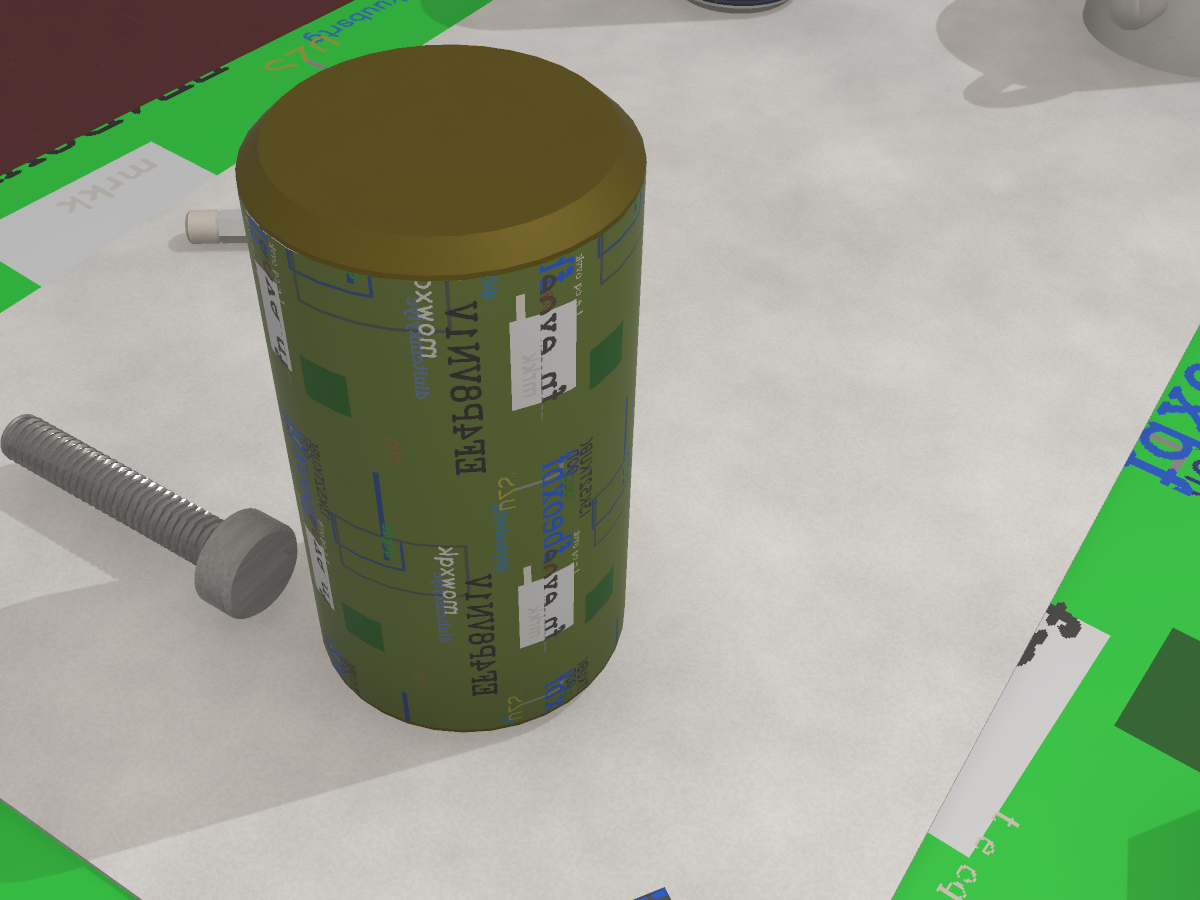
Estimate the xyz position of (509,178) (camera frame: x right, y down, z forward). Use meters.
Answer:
(-0.014, -0.042, 0.212)

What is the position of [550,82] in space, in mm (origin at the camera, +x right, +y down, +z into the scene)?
(-8, -62, 234)

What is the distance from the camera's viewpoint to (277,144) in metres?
0.218

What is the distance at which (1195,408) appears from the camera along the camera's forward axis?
364mm

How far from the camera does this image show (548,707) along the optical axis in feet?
0.924

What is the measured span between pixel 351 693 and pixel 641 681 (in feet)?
0.201

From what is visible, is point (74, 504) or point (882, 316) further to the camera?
point (882, 316)

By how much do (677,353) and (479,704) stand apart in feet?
0.438

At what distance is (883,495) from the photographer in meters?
0.336

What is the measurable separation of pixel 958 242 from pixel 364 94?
0.234m

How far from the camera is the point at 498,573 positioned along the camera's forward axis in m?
0.248

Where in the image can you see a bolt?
(220, 549)

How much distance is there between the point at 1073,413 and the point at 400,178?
8.46 inches

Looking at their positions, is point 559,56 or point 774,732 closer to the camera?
point 774,732

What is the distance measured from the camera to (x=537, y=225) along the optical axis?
0.205 m

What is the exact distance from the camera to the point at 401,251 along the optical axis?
201 mm

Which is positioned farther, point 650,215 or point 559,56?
point 559,56

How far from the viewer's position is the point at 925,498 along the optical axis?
1.101 feet
